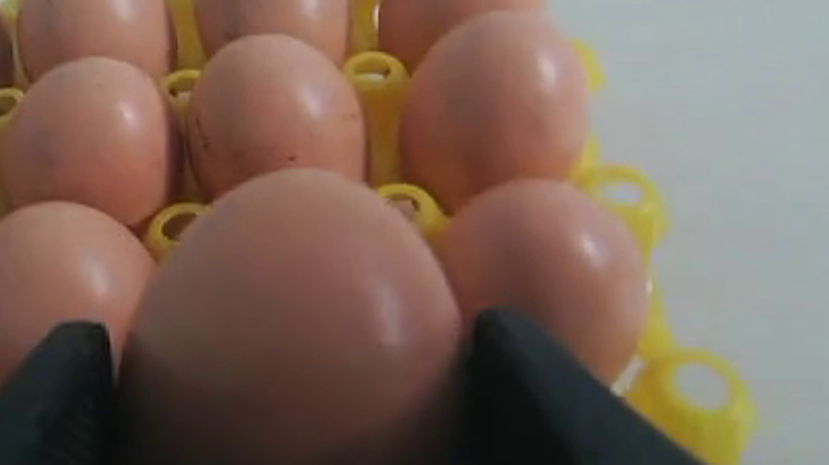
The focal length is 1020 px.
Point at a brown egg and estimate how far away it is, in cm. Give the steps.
Pixel: (290, 399)
Endpoints: (123, 408), (455, 408)
Apparent size = 455 - 123 = 332 px
True size ≈ 3.6 cm
Distance = focal length × true size / apparent size = 1020 × 3.6 / 332 = 11.1 cm
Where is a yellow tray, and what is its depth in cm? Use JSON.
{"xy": [693, 404], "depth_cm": 19.4}
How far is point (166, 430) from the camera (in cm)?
10.7
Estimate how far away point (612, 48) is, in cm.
33.0
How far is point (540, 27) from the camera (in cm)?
23.2
